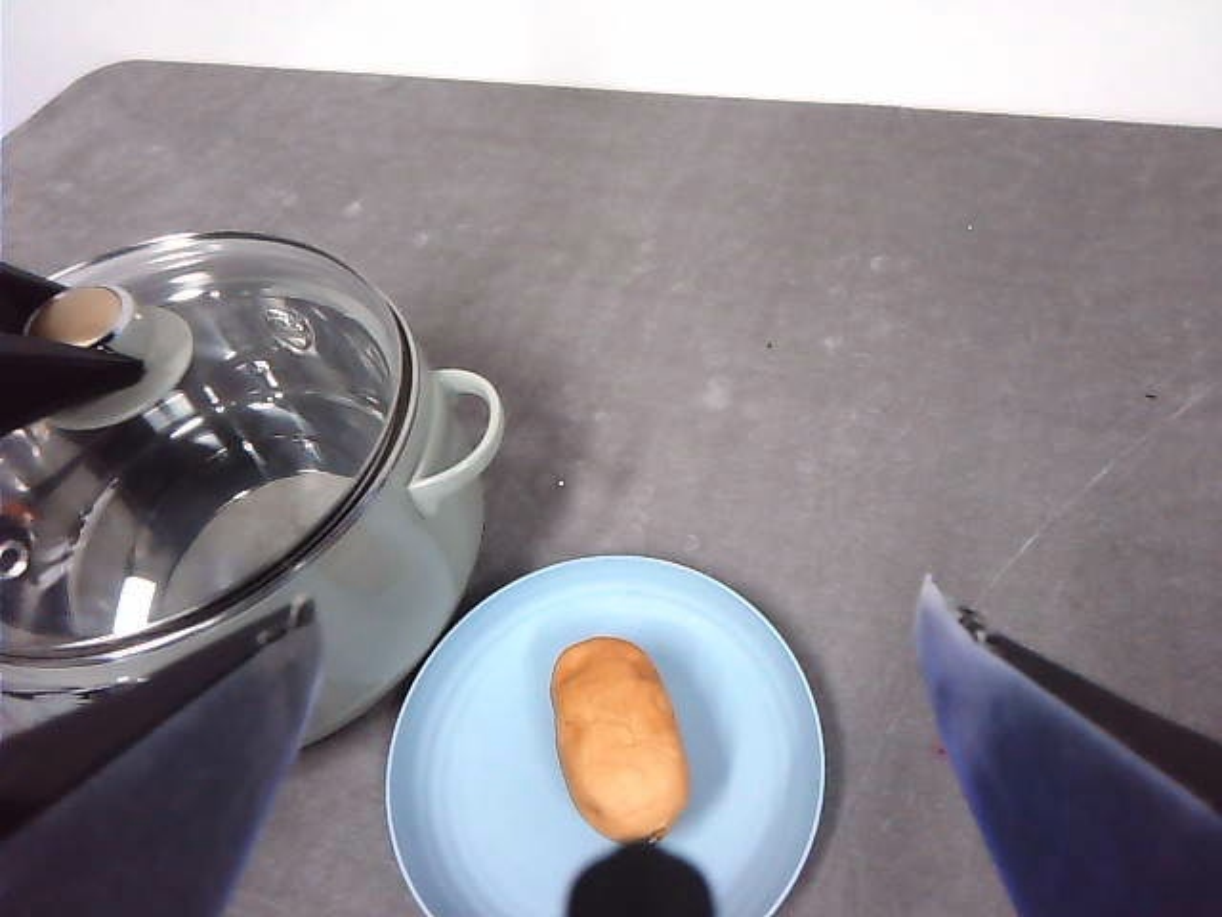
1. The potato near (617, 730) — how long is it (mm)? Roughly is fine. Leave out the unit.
90
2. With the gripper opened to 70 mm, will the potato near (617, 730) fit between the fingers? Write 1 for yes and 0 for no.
1
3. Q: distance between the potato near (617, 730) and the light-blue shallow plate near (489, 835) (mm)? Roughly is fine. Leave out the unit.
89
